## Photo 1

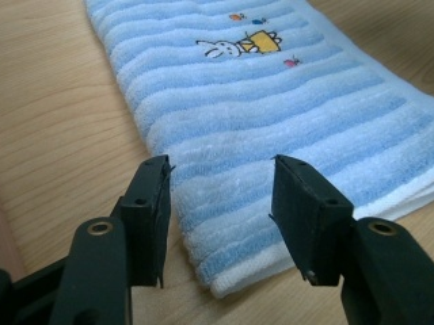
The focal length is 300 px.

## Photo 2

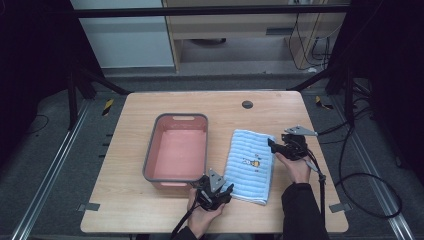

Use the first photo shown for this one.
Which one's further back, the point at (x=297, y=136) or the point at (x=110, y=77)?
The point at (x=110, y=77) is farther.
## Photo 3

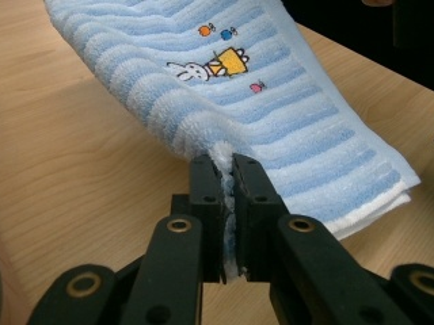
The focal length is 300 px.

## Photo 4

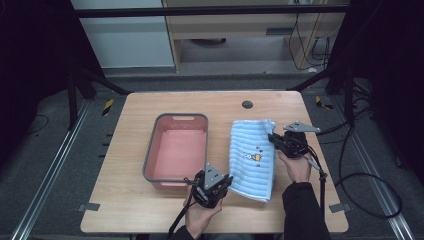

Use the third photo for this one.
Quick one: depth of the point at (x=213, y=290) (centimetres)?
The camera is 17.2 centimeters from the point at (x=213, y=290).
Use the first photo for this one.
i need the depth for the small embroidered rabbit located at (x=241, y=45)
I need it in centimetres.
That's 19.8 centimeters.
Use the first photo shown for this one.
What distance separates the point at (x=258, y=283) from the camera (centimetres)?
12.3 centimeters from the camera.
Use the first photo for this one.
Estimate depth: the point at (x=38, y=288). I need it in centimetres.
I'd say 5.8 centimeters.
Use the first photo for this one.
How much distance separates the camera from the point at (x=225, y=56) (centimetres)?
The point at (x=225, y=56) sits about 18.6 centimeters away.
